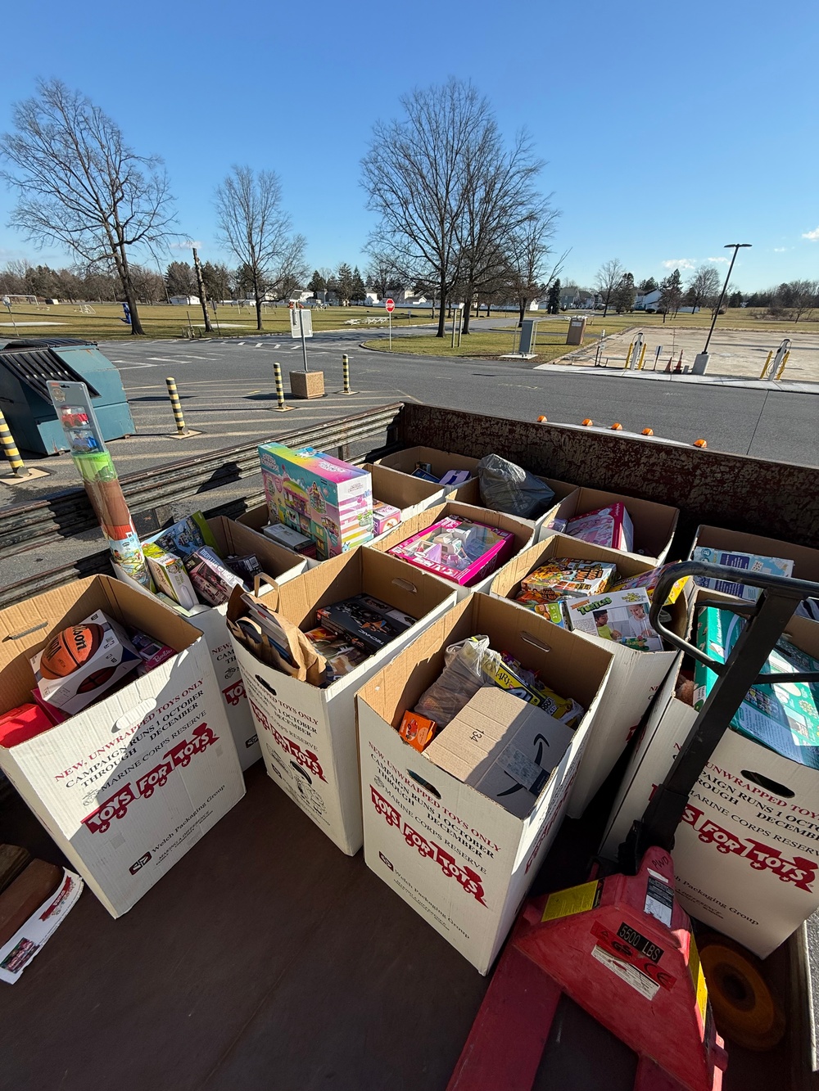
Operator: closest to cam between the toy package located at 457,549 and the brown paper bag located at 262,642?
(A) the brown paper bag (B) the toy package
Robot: (A)
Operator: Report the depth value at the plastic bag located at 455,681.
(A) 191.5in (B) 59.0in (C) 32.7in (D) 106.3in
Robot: (B)
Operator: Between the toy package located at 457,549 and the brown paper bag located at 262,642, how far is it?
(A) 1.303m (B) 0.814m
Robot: (B)
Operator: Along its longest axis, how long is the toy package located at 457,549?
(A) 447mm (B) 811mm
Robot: (A)
